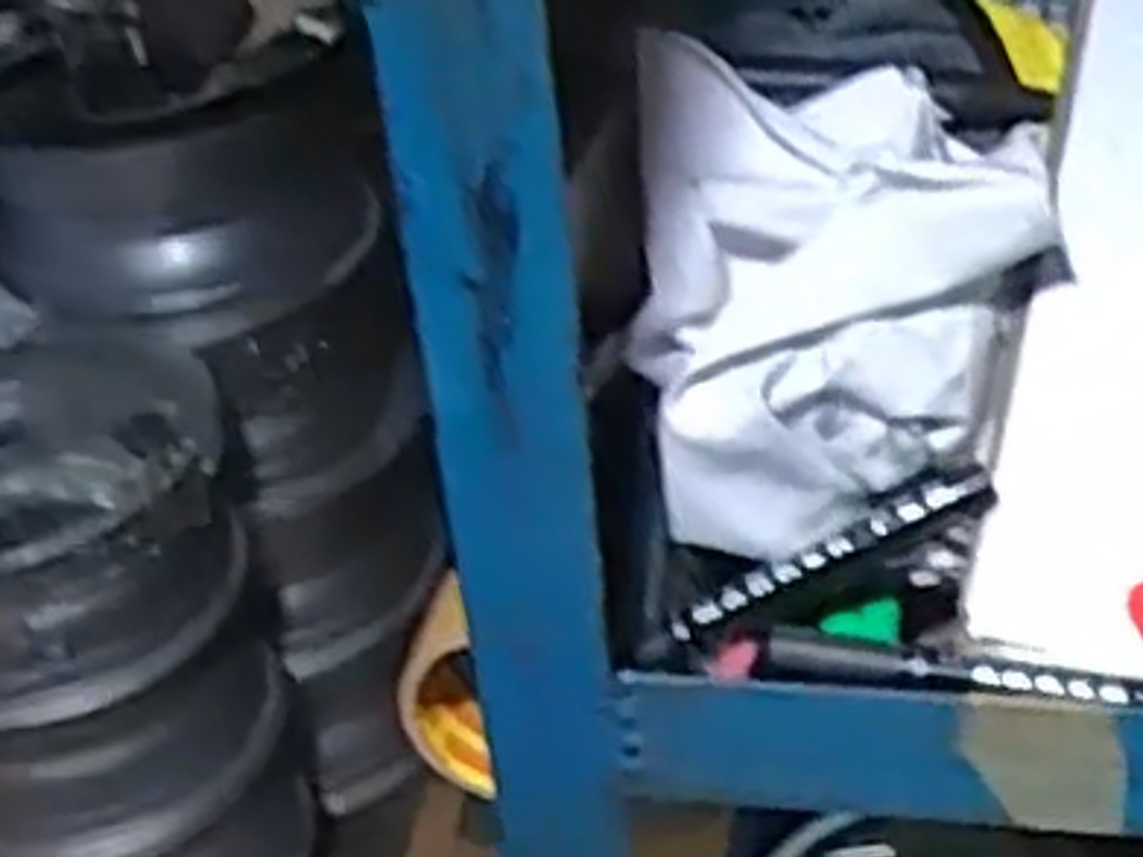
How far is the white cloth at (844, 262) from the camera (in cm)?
57.0
